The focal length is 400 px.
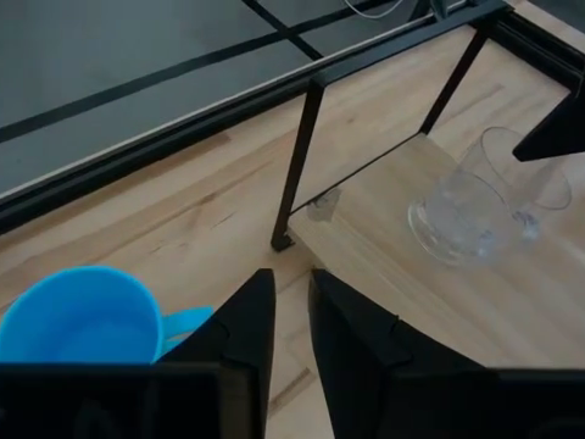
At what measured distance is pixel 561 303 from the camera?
34.3 cm

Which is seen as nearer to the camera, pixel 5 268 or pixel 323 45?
pixel 5 268

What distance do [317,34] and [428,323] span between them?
7.111 ft

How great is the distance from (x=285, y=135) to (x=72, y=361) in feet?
0.989

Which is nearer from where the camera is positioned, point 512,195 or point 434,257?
point 512,195

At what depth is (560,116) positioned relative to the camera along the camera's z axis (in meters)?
0.277

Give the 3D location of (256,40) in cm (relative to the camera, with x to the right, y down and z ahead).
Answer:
(-19.0, -92.4, 203.7)

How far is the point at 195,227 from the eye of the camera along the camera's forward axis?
35.6 cm

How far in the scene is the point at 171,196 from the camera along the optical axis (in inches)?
14.47

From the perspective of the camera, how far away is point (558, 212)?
46.4 cm

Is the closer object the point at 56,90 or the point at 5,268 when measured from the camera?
the point at 5,268

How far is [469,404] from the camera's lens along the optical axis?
0.041 m

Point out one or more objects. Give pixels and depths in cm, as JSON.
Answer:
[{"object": "mug", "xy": [82, 329], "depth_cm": 26.0}]

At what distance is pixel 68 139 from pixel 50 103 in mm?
221

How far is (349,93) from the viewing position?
1.665ft

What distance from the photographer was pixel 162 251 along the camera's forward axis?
1.103 feet

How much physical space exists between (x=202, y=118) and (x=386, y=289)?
10.05 inches

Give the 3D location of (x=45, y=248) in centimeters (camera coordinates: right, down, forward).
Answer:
(-20.8, 2.4, 31.4)
